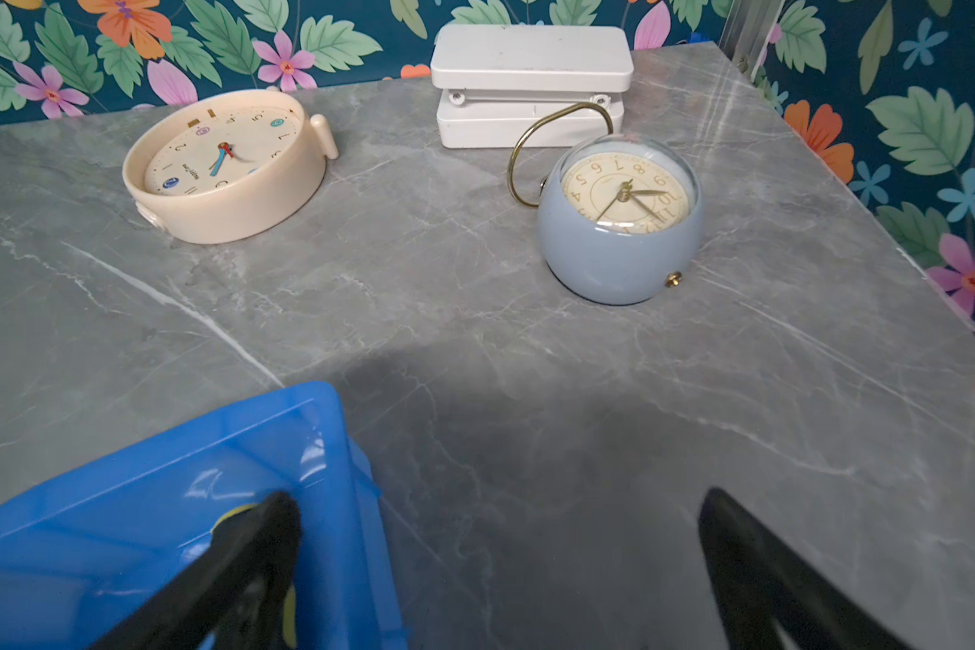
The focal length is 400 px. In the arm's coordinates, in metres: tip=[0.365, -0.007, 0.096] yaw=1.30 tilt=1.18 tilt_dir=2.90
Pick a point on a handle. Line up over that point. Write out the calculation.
Handle: at (541, 123)
Where the gripper would land: (508, 564)
Offset right in the picture: about 0.029 m
Offset up in the picture: about 0.192 m
Picture right, in the arm's axes = (cos(yaw), sin(yaw)) = (cos(1.30), sin(1.30)) = (0.267, 0.964)
Picture up, in the arm's axes = (-sin(yaw), cos(yaw)) = (-0.964, 0.267)
Move = offset right * picture right + offset up * picture up = 0.029 * (0.267, 0.964) + 0.192 * (-0.964, 0.267) = (-0.177, 0.079) m
Target = tip + move = (0.365, -0.007) + (-0.177, 0.079) = (0.188, 0.072) m
Length of the move = sqrt((-0.177)^2 + 0.079^2) = 0.194 m
Lined up already (within 0.02 m)? 0.194 >= 0.02, so no
